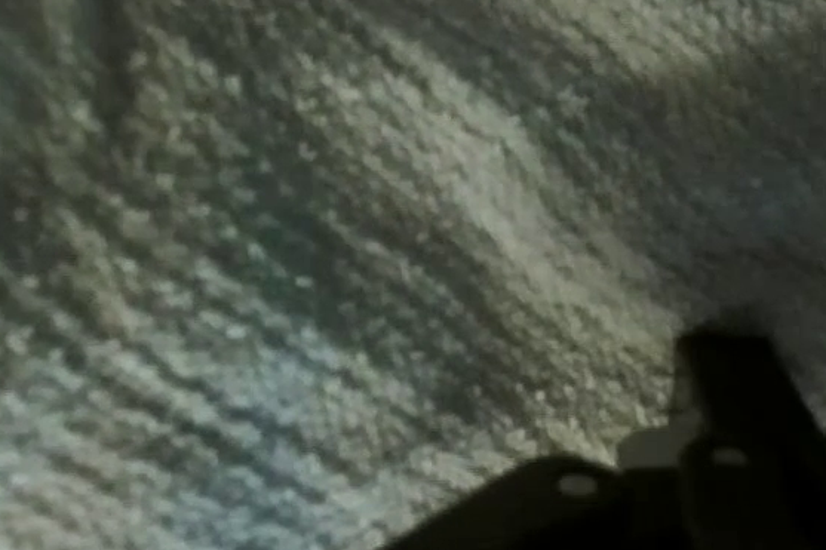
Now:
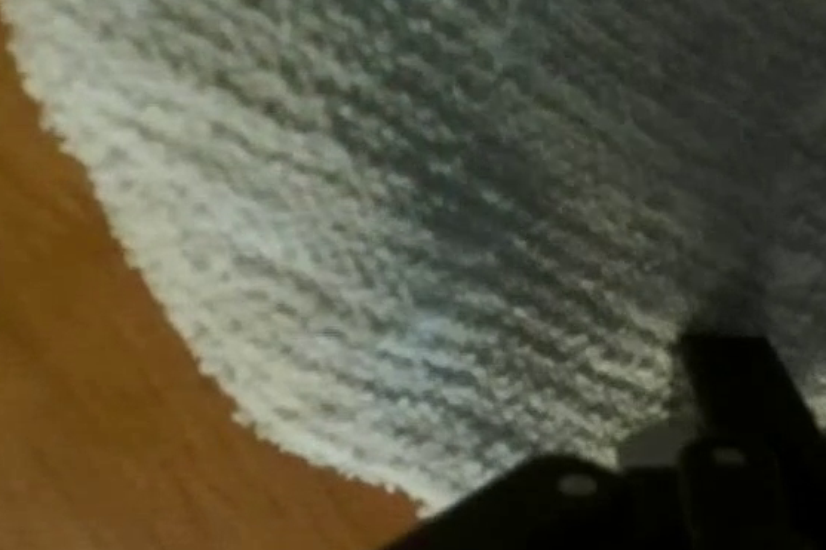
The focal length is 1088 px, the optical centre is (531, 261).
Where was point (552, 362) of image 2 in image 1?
out of view
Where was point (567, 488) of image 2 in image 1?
on the gripper
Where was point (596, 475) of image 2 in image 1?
on the gripper
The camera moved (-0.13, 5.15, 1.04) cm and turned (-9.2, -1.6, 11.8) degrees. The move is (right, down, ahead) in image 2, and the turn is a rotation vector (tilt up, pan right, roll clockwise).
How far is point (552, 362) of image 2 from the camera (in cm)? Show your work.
In image 1: out of view, so can't triangulate
Estimated depth ≈ 16.2 cm
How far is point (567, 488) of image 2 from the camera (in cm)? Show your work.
In image 1: it moves with the camera, so can't triangulate
Estimated depth ≈ 11.8 cm
